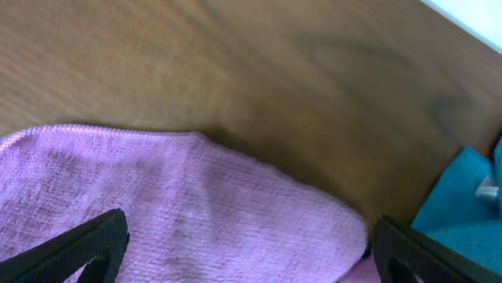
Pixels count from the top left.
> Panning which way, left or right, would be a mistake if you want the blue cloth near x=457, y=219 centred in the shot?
left
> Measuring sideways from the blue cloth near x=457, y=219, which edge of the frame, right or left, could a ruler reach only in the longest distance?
left
